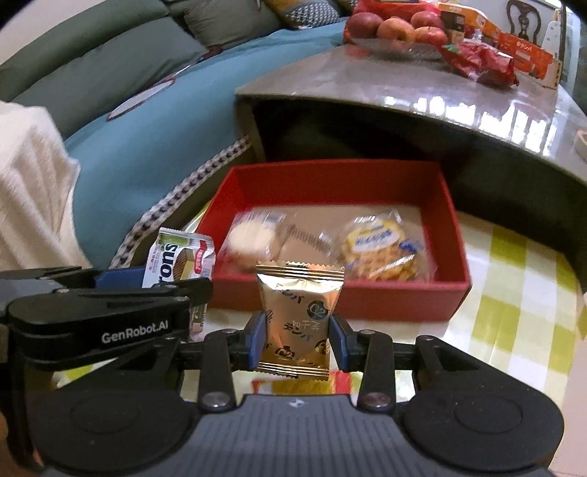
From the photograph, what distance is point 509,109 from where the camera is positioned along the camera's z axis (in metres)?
0.25

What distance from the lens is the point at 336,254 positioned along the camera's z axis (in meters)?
0.32

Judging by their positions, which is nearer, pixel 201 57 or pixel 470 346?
pixel 470 346

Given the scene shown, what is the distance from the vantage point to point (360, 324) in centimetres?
27.1

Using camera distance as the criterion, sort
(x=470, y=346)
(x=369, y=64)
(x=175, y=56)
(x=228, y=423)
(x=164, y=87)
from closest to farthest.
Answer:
(x=228, y=423)
(x=470, y=346)
(x=369, y=64)
(x=164, y=87)
(x=175, y=56)

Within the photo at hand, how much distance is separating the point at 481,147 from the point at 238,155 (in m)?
0.38

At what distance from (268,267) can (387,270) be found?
16.2cm

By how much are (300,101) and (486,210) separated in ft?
0.97

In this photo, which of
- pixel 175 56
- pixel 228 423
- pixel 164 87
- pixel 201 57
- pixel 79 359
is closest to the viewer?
pixel 228 423

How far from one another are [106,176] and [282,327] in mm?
327

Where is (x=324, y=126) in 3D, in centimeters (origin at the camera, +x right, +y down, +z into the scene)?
(4.2, -18.4, 35.9)

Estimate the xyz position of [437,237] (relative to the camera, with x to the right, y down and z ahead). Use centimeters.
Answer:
(16.7, -2.1, 29.0)

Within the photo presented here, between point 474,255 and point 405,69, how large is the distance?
1.126 ft

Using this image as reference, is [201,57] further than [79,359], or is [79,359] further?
[201,57]

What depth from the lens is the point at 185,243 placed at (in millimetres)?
199

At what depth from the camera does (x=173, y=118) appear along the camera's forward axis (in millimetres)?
356

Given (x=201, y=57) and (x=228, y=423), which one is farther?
(x=201, y=57)

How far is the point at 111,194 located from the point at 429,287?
0.38 m

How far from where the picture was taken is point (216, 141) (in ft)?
1.31

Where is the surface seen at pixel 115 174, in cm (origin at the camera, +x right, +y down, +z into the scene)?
(-24.5, -11.1, 30.2)

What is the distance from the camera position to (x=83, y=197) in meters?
0.28

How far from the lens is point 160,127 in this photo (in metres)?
0.34

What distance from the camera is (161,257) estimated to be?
196mm
